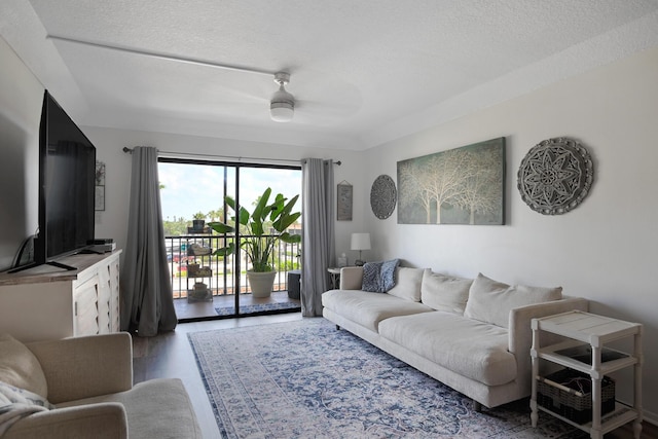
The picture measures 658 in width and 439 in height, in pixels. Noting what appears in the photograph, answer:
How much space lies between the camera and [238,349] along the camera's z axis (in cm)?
375

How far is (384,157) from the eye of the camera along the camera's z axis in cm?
518

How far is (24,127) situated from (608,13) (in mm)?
3739

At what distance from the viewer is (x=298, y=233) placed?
5691 millimetres

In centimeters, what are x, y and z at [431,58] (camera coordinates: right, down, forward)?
(77, -122, 284)

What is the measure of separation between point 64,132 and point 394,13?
7.05 feet

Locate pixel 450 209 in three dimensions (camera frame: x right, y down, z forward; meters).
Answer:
(1.27, -0.11, 3.94)

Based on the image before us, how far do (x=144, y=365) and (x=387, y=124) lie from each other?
149 inches

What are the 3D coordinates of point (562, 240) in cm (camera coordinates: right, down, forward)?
(179, 16, 290)

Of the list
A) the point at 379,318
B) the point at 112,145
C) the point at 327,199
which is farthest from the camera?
the point at 327,199

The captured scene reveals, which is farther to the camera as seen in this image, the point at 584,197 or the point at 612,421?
the point at 584,197

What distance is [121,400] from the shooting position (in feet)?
5.68

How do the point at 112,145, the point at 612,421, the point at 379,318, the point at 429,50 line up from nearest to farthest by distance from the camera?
the point at 612,421 < the point at 429,50 < the point at 379,318 < the point at 112,145

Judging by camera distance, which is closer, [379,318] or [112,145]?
[379,318]

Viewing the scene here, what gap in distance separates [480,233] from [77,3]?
3502 millimetres

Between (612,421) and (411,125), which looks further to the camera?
(411,125)

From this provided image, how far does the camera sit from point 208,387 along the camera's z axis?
2.92 metres

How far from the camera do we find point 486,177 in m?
3.51

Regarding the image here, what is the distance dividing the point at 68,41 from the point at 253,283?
153 inches

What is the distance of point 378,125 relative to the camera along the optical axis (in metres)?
4.95

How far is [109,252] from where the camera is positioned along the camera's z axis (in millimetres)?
3258

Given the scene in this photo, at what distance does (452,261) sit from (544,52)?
6.78 feet

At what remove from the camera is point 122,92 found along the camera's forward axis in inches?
142
